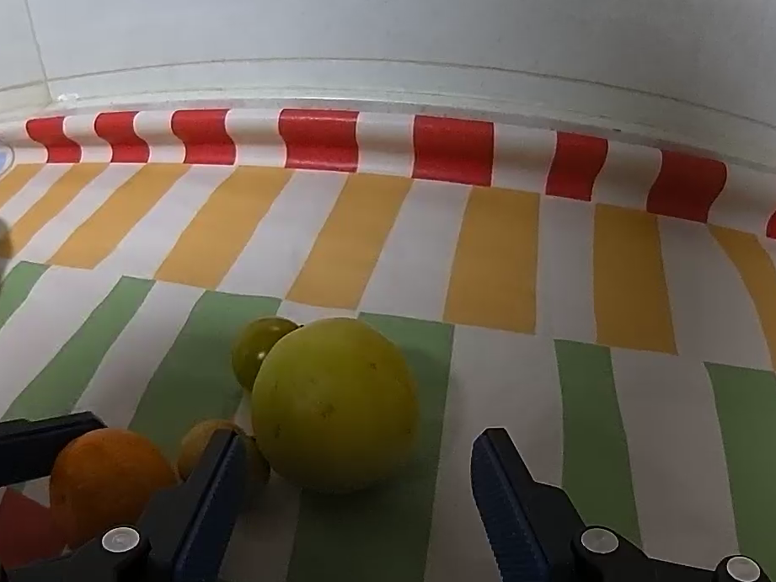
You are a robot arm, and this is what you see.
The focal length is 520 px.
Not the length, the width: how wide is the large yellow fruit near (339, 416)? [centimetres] 4.5 centimetres.
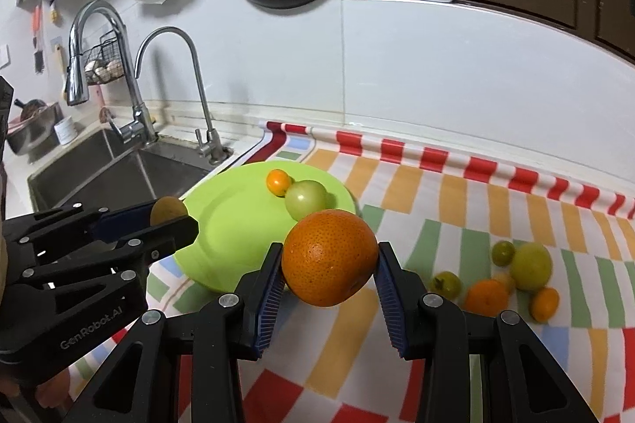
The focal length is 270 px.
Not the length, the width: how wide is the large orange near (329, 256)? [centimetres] 3.6 centimetres.
